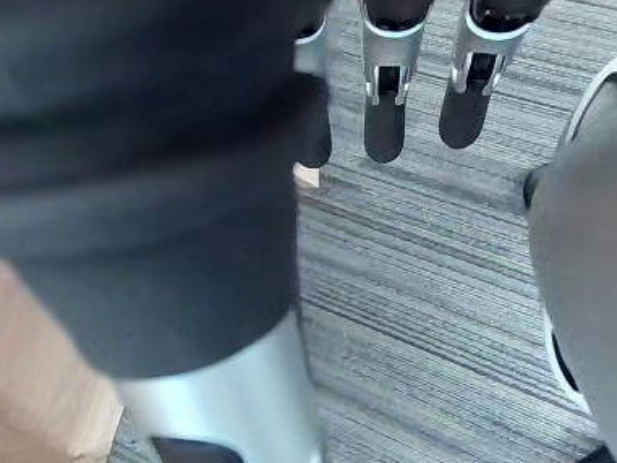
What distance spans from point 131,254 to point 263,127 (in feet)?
0.057

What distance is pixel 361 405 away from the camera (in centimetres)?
59.4

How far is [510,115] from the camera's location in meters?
0.569

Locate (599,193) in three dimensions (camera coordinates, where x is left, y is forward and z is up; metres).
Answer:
(-0.076, 0.126, 0.010)

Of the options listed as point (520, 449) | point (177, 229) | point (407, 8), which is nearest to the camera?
point (177, 229)

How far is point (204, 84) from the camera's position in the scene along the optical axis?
0.143 feet

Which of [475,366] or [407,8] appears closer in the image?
[407,8]

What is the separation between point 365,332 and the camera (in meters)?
0.600

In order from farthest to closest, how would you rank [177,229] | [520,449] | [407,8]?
[520,449]
[407,8]
[177,229]

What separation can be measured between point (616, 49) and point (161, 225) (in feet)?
2.099

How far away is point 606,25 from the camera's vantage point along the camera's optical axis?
1.790 ft

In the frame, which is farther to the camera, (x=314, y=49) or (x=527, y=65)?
(x=527, y=65)

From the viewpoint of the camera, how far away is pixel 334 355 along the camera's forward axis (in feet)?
2.003

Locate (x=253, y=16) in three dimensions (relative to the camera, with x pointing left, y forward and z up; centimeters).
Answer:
(0.5, 4.5, 1.9)

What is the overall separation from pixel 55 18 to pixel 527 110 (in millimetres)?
603

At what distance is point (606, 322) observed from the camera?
0.120 metres

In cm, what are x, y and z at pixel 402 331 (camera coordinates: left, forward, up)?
(-11.5, 58.6, -12.2)

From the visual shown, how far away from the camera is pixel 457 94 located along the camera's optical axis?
0.173 meters

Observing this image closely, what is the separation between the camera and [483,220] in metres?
0.567

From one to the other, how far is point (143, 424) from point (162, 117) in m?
0.036

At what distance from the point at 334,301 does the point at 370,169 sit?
0.568 feet

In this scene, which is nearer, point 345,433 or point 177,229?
point 177,229

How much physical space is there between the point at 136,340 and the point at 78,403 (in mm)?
686
